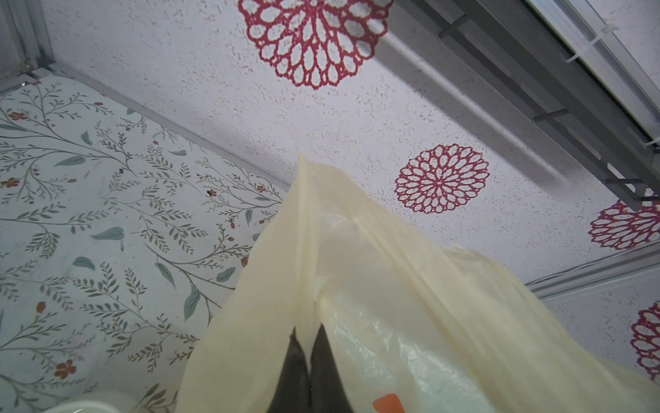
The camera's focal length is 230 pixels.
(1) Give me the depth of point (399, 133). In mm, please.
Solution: 410 mm.
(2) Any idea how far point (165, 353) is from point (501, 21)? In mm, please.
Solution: 444 mm.
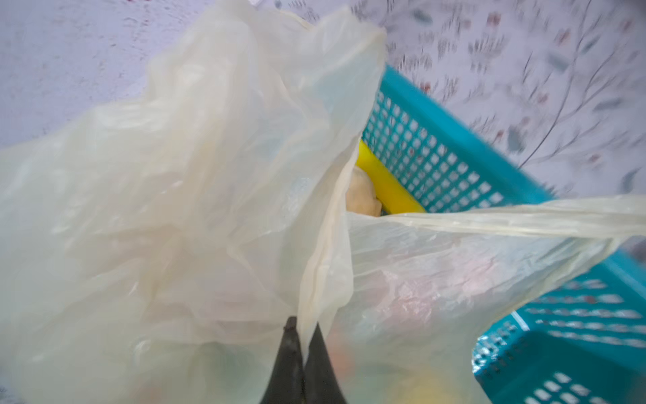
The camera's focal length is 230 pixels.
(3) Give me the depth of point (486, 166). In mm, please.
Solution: 171 mm.
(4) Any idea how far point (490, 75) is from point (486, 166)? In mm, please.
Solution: 184 mm.
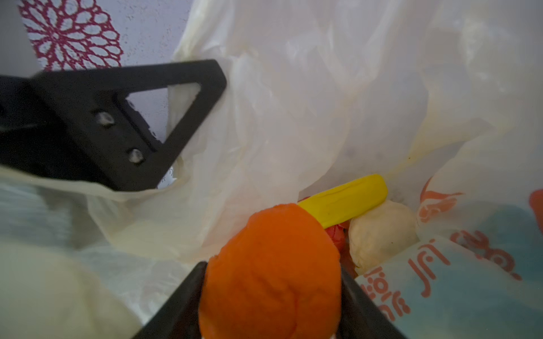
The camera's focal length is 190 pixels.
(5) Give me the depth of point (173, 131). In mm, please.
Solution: 100 mm.
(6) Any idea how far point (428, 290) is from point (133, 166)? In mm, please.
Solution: 187 mm.
